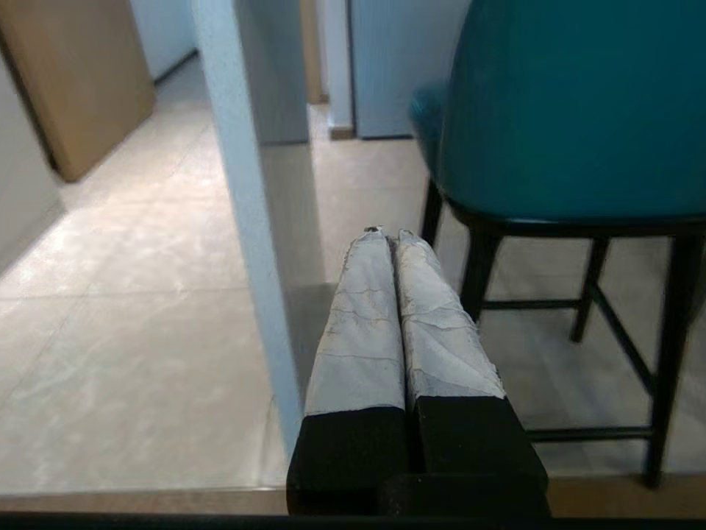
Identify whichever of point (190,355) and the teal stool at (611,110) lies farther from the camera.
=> Point (190,355).
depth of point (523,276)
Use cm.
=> 144.1 centimetres.
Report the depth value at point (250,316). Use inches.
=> 52.3 inches.
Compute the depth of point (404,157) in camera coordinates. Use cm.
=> 220.9 centimetres.
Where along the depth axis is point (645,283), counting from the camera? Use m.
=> 1.392 metres.
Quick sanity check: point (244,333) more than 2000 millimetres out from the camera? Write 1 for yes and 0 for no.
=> 0
